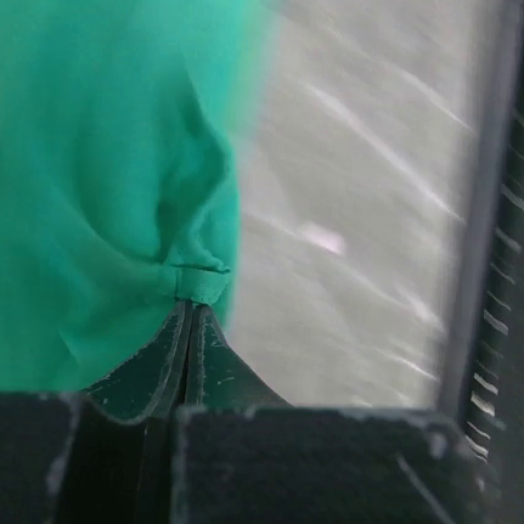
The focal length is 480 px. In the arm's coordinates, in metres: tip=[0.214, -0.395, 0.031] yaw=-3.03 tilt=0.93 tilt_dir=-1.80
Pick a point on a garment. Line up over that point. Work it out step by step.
Garment: pixel (88, 217)
Going straight down, the gripper lands at: (180, 310)
Error right in the picture ~ -0.031 m
Error up in the picture ~ 0.031 m
Picture right, in the arm's axes = (cos(yaw), sin(yaw)) = (cos(-3.03), sin(-3.03)) = (-0.994, -0.111)
Picture up, in the arm's axes = (-sin(yaw), cos(yaw)) = (0.111, -0.994)
Move = error right * picture right + error up * picture up = -0.031 * (-0.994, -0.111) + 0.031 * (0.111, -0.994) = (0.034, -0.027) m
Goal = tip + move = (0.214, -0.395) + (0.034, -0.027) = (0.248, -0.422) m
Length of the move = sqrt(0.034**2 + (-0.027)**2) = 0.043 m
Lined up to begin with (within 0.02 m)? 0.043 >= 0.02, so no
